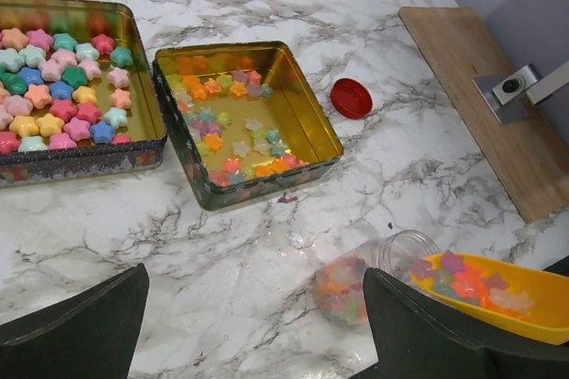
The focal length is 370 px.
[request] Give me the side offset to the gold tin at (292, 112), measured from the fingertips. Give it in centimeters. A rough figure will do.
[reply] right by 3 cm
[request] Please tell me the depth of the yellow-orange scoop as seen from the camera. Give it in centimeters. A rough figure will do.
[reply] around 28 cm
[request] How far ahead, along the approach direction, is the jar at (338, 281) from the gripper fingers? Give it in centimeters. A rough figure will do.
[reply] around 11 cm
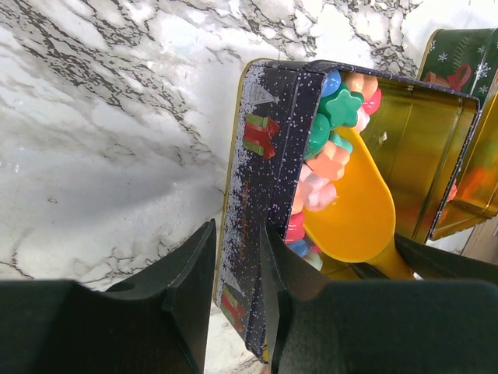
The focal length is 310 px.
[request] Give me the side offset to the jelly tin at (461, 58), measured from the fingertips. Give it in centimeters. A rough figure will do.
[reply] right by 17 cm
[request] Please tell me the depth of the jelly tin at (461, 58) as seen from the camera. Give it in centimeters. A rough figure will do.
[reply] around 23 cm
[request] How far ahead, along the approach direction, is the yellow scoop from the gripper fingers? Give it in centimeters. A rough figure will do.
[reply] around 3 cm
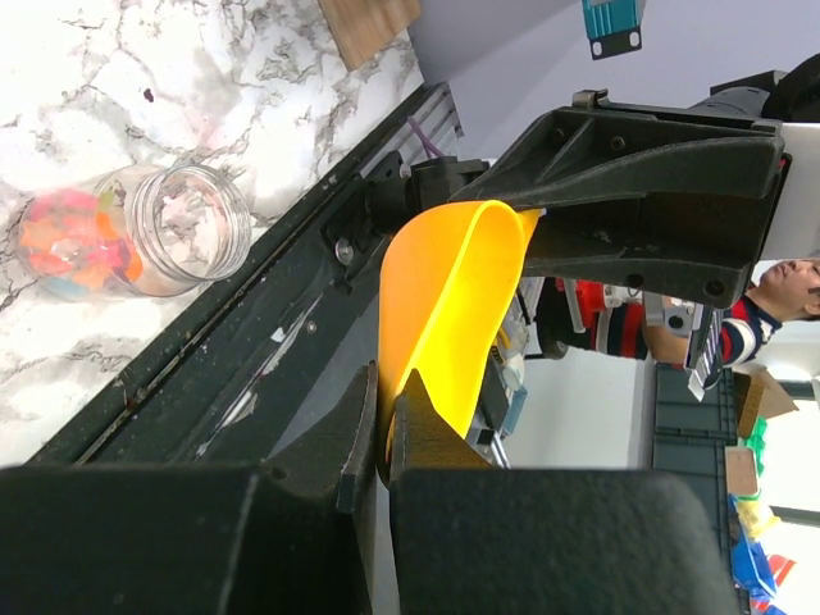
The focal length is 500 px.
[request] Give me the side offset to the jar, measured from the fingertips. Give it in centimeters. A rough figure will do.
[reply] left by 12 cm
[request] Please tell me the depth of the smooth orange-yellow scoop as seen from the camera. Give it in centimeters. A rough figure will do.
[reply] around 16 cm
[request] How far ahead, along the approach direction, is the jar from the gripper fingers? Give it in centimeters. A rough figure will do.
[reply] around 10 cm
